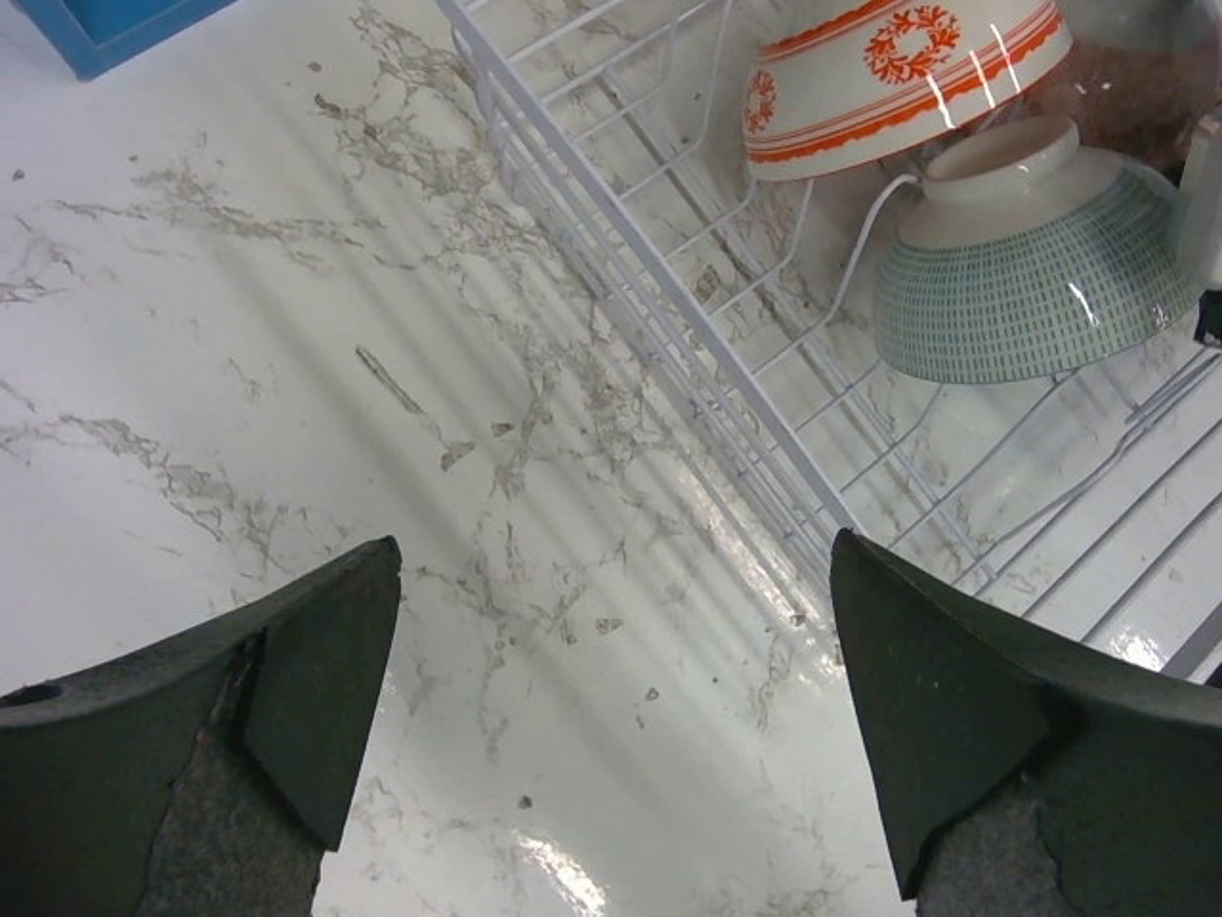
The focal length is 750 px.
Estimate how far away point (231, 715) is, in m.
0.086
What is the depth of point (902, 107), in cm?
22.8
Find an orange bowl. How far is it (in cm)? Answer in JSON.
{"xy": [898, 79], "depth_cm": 22.6}
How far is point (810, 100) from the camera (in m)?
0.241
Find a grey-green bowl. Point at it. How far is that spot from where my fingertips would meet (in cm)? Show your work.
Where the fingertips would meet: pixel (613, 555), depth ≈ 14.9 cm
Grey-green bowl: pixel (1032, 258), depth ≈ 23.2 cm
Forward = object depth - fingertip depth = 23.2 - 14.9 = 8.3 cm
Right of the fingertips ≈ 13.0 cm
Down from the fingertips ≈ -8.2 cm
Distance = sqrt(forward^2 + right^2 + down^2) = sqrt(8.3^2 + 13.0^2 + (-8.2)^2) = 17.5 cm
